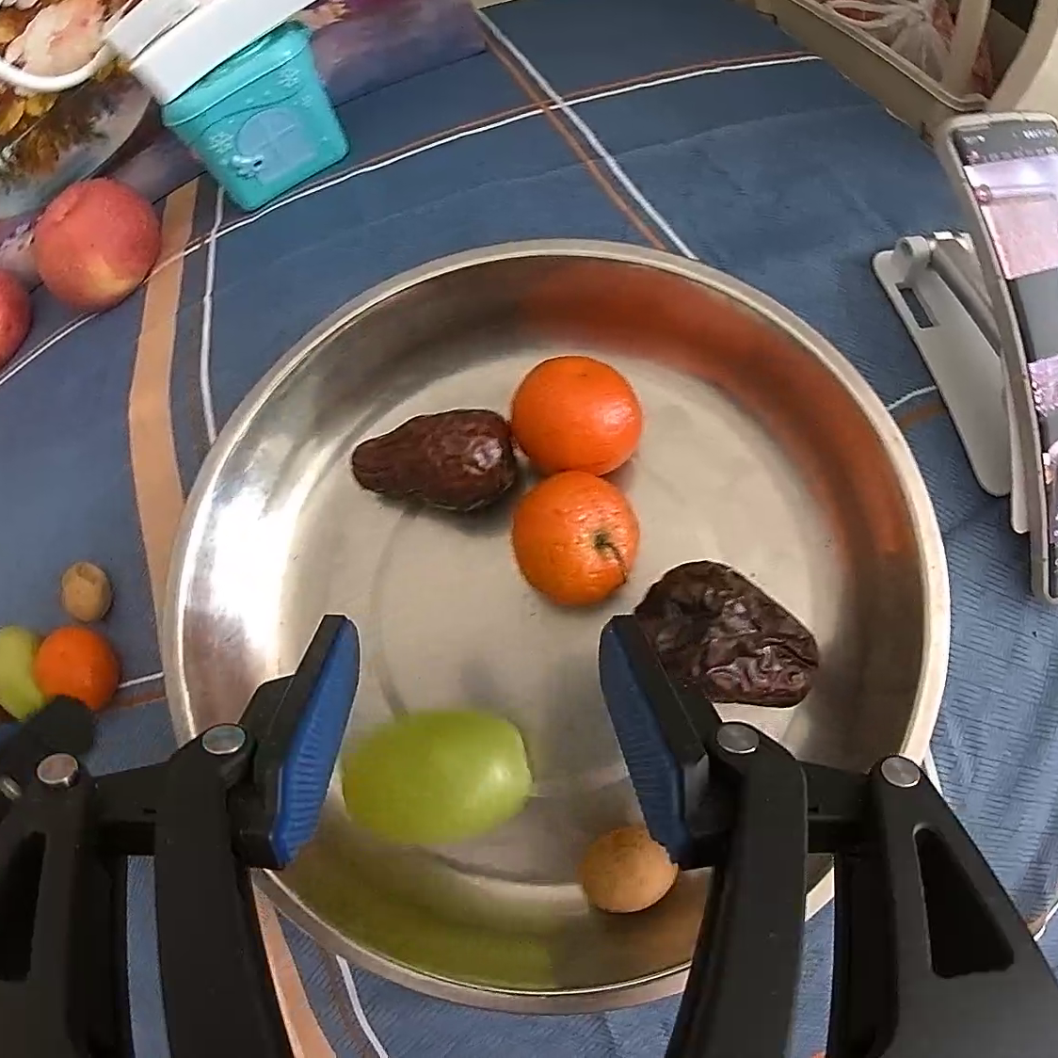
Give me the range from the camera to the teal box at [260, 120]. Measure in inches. Around 9.1in
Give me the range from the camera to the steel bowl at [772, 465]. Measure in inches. Around 6.5in
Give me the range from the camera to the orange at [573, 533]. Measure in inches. Around 5.8in
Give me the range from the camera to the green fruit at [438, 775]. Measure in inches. Around 4.8in
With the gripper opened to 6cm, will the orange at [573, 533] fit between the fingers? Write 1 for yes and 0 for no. 1
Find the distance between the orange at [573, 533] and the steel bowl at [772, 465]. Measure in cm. Around 7.3cm
